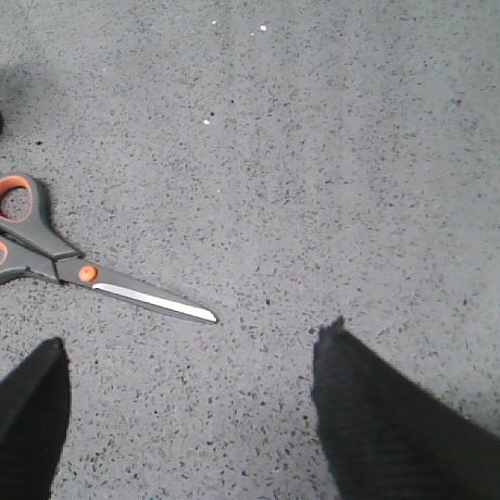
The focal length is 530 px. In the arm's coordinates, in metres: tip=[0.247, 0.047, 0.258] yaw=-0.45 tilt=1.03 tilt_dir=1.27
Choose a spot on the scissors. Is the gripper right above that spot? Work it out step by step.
Scissors: pixel (34, 252)
Going straight down, the gripper lands at: (281, 497)
Gap right in the image ≈ -0.128 m
Gap up in the image ≈ 0.139 m
Image right, in the arm's axes = (cos(yaw), sin(yaw)) = (cos(-0.45), sin(-0.45)) = (0.900, -0.435)
Image up, in the arm's axes = (-sin(yaw), cos(yaw)) = (0.435, 0.900)
Move = gap right × image right + gap up × image up = -0.128 × (0.900, -0.435) + 0.139 × (0.435, 0.900) = (-0.055, 0.181) m
Target = tip + move = (0.247, 0.047) + (-0.055, 0.181) = (0.192, 0.228) m
Length of the move = √((-0.055)² + 0.181²) = 0.189 m
Lined up (within 0.02 m)? 0.189 ≥ 0.02, so no
